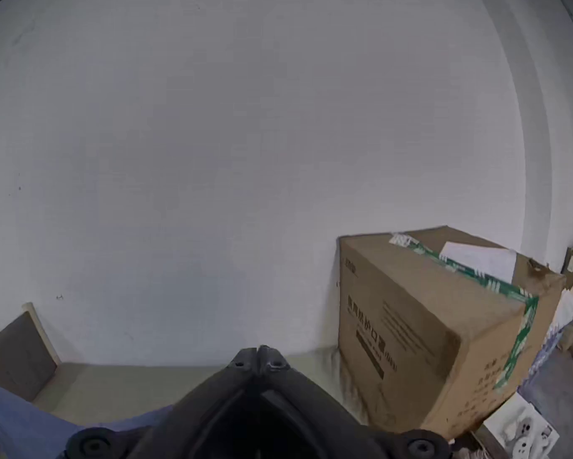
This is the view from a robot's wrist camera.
Find the depth of the spot at pixel (225, 250).
roughly 80.3 cm
Which is farther from the spot the photo was taken from, the spot at pixel (406, 354) or the spot at pixel (152, 84)?
the spot at pixel (152, 84)
Based on this photo, what's the distance between the spot at pixel (455, 184) and the spot at pixel (60, 202)?
roughly 166.2 cm
What's the distance from my viewpoint to the spot at pixel (60, 202)?
roughly 65.4 cm
Give an estimate of the distance between the spot at pixel (152, 84) and the spot at pixel (406, 354).
roughly 107.9 cm
Say which is nearer to the lens: the spot at pixel (455, 184) or the spot at pixel (234, 133).
the spot at pixel (234, 133)
